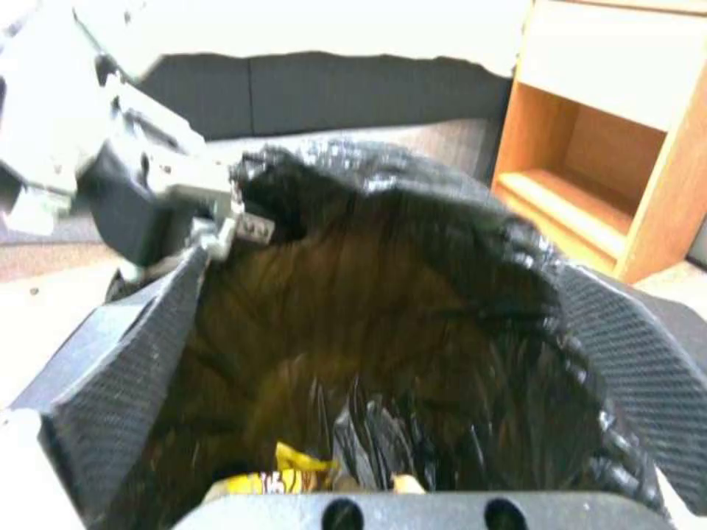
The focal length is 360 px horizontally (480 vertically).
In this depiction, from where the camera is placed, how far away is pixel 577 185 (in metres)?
1.032

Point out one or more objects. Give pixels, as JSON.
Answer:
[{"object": "bin", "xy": [412, 192]}, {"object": "yellow wrapper", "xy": [295, 472]}]

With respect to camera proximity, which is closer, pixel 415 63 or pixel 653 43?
pixel 653 43

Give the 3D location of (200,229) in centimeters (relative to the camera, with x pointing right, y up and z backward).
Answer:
(-8.4, 1.5, -19.4)

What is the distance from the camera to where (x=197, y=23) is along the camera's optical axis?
0.610 m

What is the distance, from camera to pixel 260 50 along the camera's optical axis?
0.678 meters

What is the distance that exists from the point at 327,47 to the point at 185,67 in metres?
0.272

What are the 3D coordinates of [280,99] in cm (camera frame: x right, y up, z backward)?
(-15.5, 26.2, -74.8)

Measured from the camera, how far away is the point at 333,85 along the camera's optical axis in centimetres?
78.5

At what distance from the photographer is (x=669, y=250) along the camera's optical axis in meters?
0.832

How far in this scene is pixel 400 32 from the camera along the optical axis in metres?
0.778

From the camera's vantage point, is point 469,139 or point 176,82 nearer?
point 176,82

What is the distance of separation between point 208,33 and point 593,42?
2.584ft

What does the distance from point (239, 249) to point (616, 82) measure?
2.776 ft

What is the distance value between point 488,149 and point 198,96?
31.23 inches

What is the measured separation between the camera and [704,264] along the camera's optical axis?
881 mm

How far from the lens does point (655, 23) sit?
2.164 ft

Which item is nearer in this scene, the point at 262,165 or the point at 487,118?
the point at 262,165
